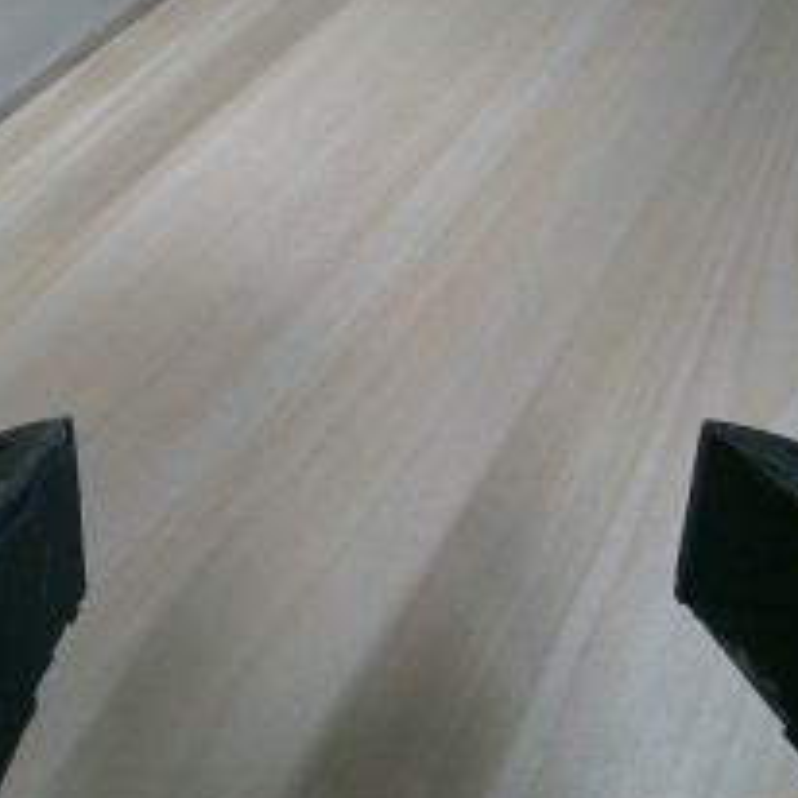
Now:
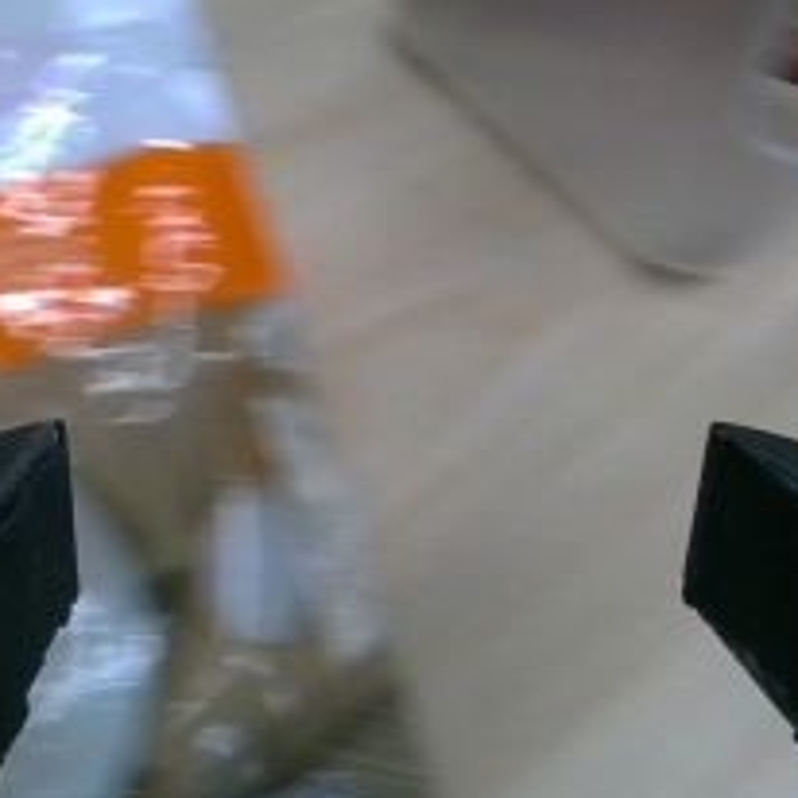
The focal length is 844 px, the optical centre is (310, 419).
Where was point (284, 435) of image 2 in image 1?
out of view
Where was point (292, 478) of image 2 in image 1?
out of view
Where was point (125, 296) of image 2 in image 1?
out of view
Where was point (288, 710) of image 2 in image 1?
out of view
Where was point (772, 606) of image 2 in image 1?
on the gripper
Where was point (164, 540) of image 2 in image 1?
out of view
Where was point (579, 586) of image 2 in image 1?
out of view
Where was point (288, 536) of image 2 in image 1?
out of view
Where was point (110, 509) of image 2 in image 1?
out of view
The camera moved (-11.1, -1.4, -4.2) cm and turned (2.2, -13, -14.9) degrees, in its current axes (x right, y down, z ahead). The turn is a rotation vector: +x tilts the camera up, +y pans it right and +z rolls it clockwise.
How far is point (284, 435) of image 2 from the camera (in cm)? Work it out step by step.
Match in image 1: out of view, so can't triangulate
Depth by eye ≈ 16.7 cm
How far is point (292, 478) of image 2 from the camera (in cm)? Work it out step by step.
Match in image 1: out of view, so can't triangulate
Depth by eye ≈ 16.7 cm
